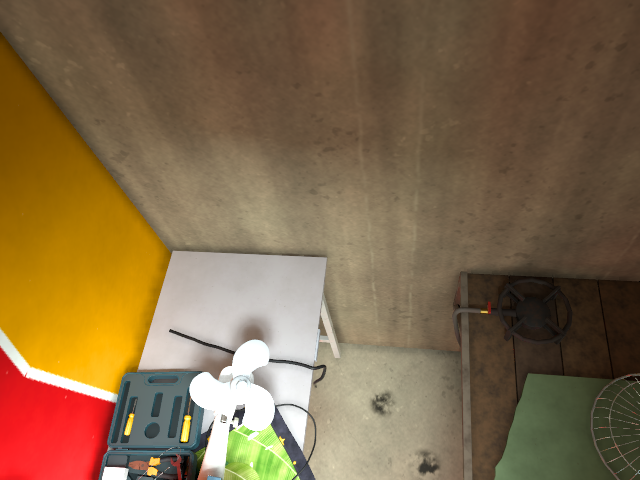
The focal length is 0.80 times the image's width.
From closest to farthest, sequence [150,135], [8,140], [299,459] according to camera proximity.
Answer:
1. [8,140]
2. [150,135]
3. [299,459]

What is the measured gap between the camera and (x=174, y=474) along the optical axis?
1366 millimetres

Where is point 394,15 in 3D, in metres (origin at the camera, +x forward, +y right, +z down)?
(0.901, 0.130, -0.391)

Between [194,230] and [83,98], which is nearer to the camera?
[83,98]

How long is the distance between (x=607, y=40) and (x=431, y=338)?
5.124ft

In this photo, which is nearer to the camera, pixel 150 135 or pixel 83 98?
pixel 83 98

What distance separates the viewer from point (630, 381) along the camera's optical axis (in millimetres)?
1443

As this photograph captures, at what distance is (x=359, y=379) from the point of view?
2345 mm

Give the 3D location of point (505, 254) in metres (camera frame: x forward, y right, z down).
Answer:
(1.559, 0.560, 0.044)

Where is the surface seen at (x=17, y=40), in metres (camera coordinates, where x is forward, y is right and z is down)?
(1.053, -0.616, -0.407)

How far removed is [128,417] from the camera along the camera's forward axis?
147.6 cm

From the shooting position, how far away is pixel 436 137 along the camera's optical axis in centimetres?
115.4

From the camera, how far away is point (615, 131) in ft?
3.525

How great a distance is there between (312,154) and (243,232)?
475mm

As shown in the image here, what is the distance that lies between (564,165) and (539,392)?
26.14 inches

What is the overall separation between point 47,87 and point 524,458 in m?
1.500

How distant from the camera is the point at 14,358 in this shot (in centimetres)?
110.9

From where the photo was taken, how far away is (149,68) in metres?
1.077

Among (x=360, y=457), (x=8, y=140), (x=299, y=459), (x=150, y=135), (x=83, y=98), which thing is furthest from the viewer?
(x=360, y=457)

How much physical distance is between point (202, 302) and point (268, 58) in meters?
0.890

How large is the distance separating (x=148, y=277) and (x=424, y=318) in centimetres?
106.7

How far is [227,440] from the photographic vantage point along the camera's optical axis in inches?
53.47

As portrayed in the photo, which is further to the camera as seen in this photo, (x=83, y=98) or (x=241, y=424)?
(x=241, y=424)
